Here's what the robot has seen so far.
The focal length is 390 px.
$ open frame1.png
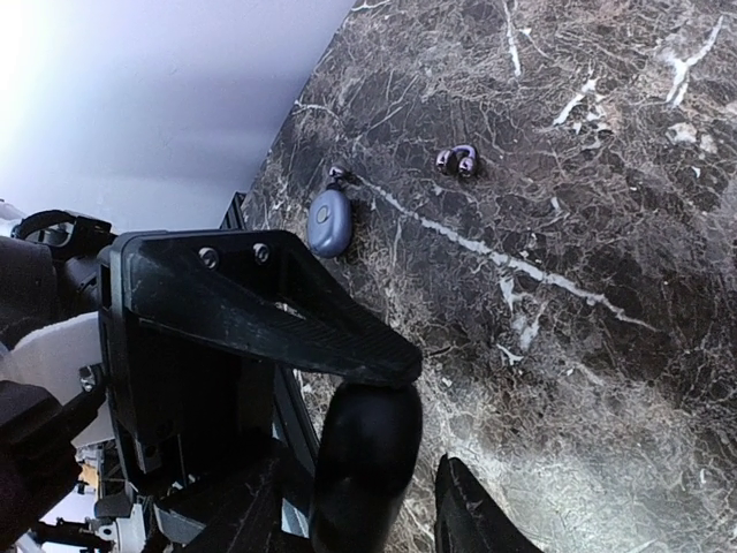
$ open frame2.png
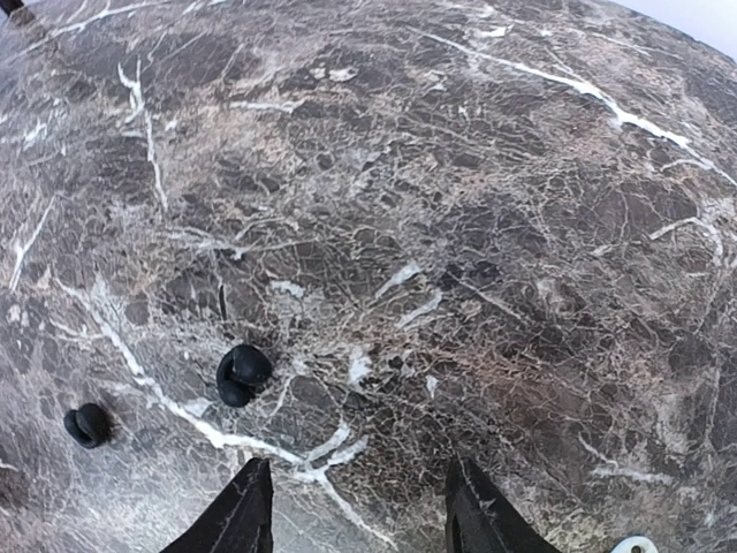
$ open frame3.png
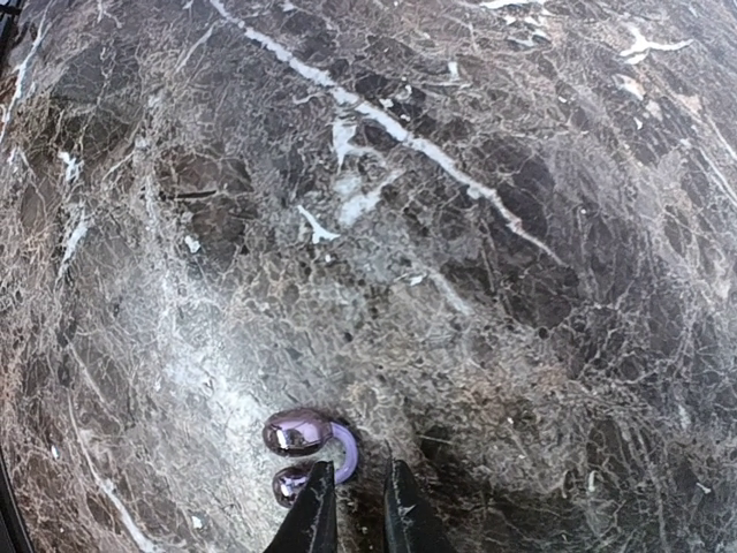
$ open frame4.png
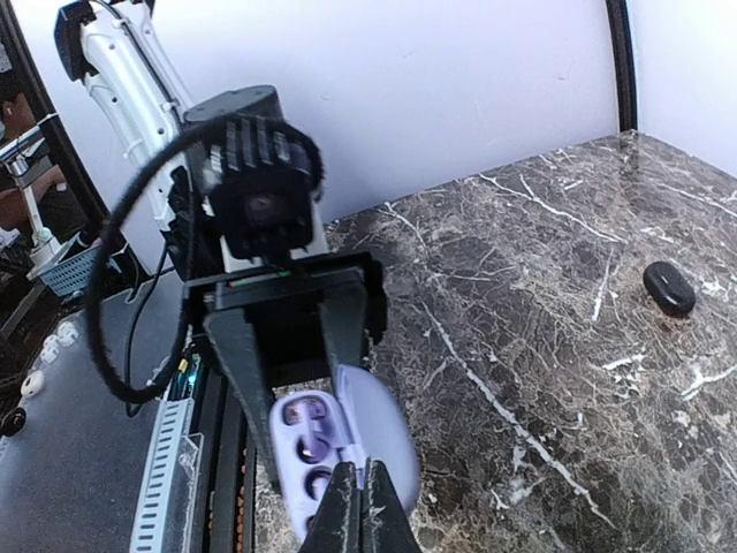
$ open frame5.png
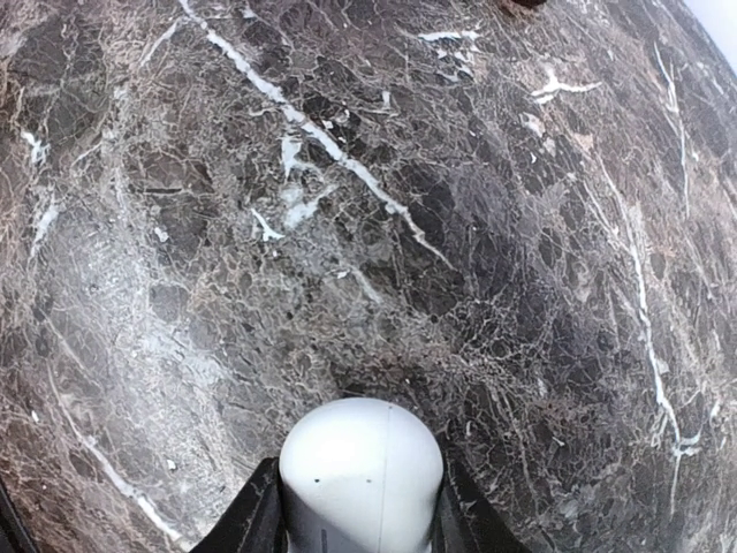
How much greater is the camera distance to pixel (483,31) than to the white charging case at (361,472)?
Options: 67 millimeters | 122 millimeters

122 millimeters

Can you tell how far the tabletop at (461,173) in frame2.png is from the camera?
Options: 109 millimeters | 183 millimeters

183 millimeters

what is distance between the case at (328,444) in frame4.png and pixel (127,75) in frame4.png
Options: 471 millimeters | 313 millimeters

313 millimeters

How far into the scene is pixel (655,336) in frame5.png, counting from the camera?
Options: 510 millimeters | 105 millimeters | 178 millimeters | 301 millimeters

178 millimeters

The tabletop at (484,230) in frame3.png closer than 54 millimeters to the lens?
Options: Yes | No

No

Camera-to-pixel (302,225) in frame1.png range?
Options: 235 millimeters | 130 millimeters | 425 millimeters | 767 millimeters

425 millimeters

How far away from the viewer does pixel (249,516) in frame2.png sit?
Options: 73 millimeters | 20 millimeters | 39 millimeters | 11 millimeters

73 millimeters

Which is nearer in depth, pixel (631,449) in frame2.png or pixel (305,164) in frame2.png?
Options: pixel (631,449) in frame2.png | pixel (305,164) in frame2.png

pixel (631,449) in frame2.png

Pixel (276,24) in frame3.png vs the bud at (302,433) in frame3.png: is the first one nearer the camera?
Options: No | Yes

No

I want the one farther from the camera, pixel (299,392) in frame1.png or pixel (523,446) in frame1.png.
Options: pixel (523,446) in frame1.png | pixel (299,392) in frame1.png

pixel (299,392) in frame1.png

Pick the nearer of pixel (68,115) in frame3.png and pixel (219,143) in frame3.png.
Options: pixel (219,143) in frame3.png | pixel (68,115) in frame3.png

pixel (219,143) in frame3.png

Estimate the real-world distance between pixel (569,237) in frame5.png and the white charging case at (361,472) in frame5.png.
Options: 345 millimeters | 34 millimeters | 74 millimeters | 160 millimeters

160 millimeters

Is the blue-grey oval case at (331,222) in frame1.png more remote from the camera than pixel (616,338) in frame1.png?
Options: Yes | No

Yes

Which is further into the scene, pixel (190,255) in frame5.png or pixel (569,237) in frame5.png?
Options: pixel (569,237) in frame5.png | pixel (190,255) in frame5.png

pixel (569,237) in frame5.png

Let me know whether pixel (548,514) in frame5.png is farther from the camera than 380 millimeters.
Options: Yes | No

No

